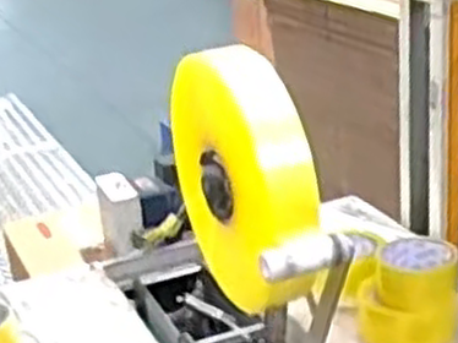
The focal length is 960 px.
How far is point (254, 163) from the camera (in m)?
0.922
